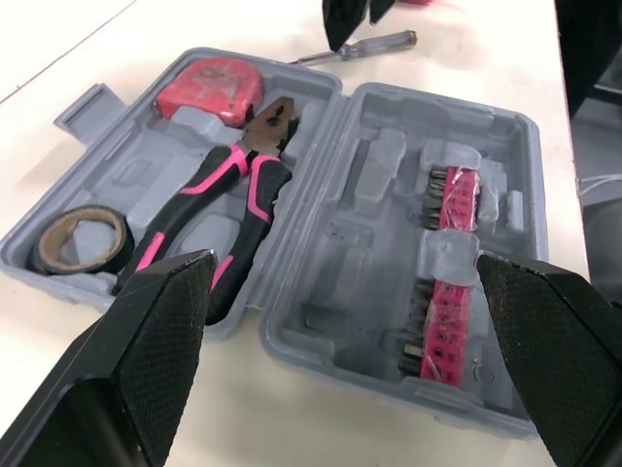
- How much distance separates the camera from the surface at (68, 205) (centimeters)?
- 20.0 centimeters
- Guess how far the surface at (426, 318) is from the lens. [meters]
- 0.167 meters
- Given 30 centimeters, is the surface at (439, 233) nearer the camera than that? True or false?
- true
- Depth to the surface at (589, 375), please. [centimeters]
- 6.2 centimeters
